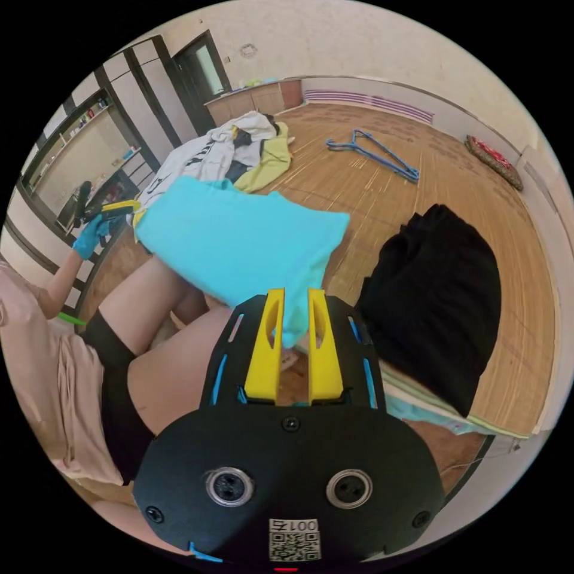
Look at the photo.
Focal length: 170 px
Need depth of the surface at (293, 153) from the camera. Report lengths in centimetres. about 47.9 centimetres
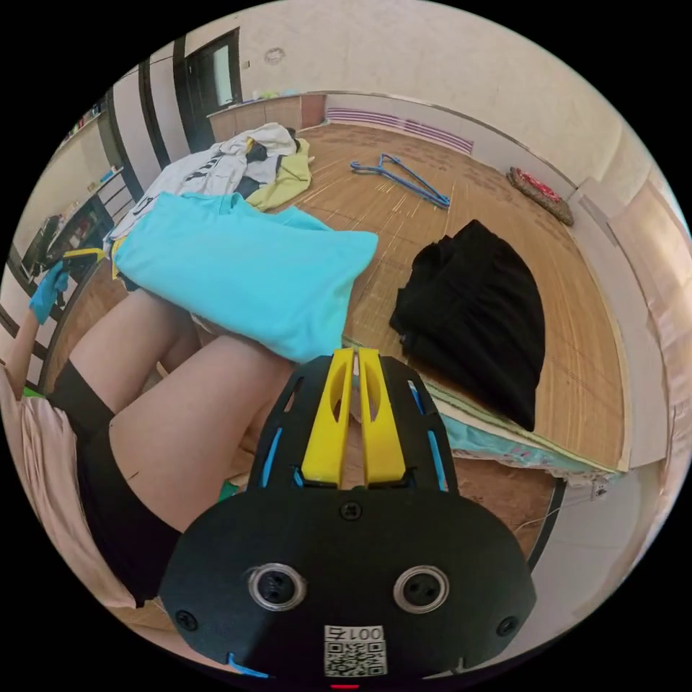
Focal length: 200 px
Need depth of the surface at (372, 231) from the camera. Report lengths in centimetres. about 36.9 centimetres
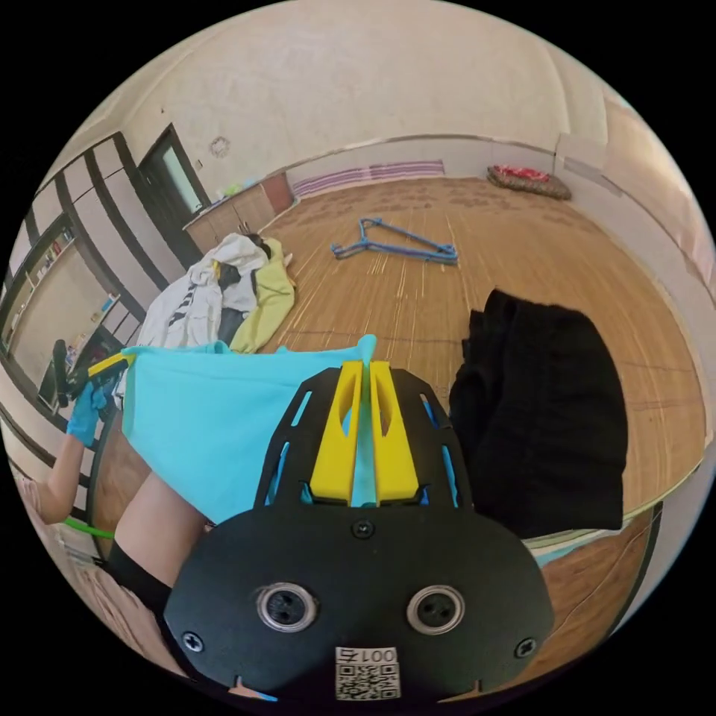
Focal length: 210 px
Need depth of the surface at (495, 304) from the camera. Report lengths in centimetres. about 26.5 centimetres
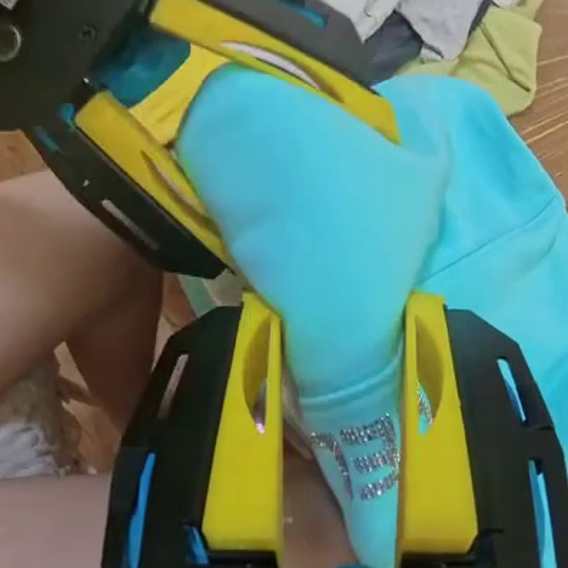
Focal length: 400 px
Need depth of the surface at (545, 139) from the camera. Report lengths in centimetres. about 36.0 centimetres
